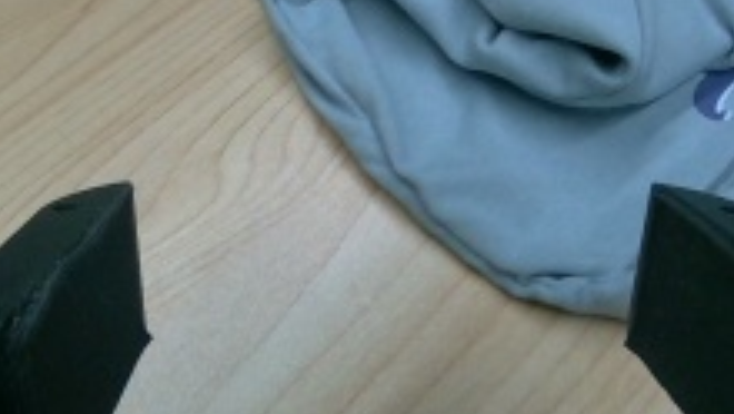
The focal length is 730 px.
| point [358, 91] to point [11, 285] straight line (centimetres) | 11.2 |
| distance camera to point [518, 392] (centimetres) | 14.5 |
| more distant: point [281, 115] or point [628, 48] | point [281, 115] |
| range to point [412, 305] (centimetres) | 15.5 |
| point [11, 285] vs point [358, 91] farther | point [358, 91] |
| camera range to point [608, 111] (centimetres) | 18.0 |
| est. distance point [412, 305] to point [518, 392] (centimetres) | 2.8 |
